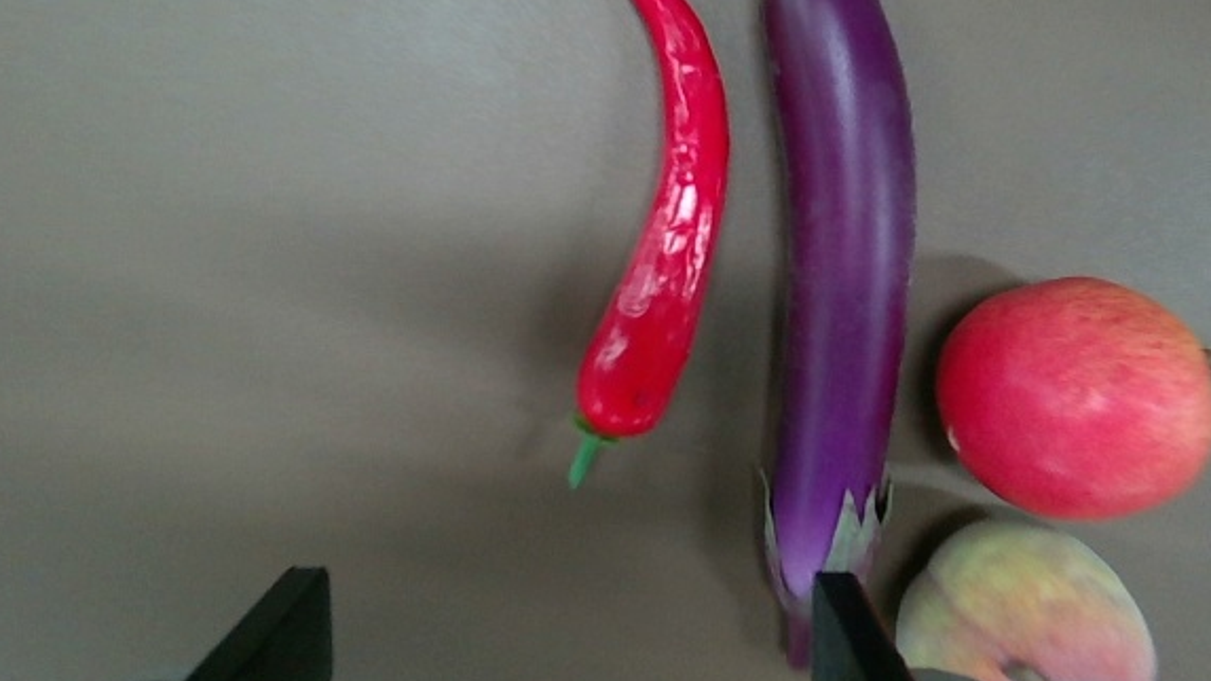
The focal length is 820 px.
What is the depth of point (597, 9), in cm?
27.0
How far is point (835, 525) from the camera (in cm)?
27.1
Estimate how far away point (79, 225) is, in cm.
26.6
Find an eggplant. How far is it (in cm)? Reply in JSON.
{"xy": [842, 108], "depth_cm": 24.5}
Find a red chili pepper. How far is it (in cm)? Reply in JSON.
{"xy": [645, 337], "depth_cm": 26.3}
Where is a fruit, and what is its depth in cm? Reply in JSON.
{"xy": [1076, 385], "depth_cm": 23.2}
